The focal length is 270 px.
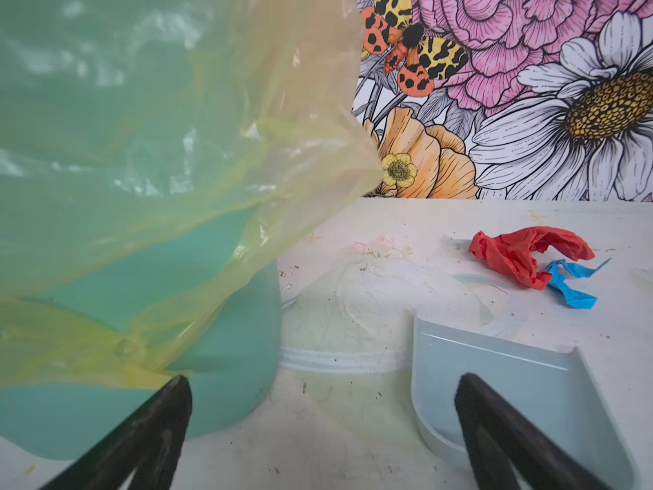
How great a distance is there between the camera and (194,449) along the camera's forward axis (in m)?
0.19

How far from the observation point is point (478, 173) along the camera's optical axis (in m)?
0.45

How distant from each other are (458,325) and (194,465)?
0.766 feet

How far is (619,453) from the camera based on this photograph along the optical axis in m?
0.17

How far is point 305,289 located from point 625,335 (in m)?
0.29

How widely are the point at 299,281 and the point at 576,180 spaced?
1.517ft

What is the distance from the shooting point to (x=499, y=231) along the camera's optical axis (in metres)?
0.38

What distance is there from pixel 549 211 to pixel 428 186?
0.578 ft

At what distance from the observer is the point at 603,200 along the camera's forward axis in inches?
17.59

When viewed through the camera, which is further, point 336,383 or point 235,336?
point 336,383

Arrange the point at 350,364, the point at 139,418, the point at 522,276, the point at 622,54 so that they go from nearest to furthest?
1. the point at 139,418
2. the point at 350,364
3. the point at 522,276
4. the point at 622,54

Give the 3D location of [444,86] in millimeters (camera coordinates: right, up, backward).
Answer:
(168, 212, -387)

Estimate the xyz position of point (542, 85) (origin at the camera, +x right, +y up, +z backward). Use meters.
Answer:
(0.296, 0.204, -0.371)

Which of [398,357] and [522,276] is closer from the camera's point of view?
[398,357]

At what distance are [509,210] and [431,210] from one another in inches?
4.58

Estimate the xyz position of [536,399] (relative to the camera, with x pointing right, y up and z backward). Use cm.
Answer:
(15.5, -10.7, -20.7)

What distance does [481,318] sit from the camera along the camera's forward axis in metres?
0.27

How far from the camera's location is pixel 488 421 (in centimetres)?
7.4

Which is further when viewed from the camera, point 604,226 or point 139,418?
point 604,226

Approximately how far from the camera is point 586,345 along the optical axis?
240mm

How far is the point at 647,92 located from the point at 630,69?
43 millimetres

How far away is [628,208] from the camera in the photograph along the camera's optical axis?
40.8 centimetres

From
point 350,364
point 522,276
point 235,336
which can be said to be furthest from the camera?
point 522,276
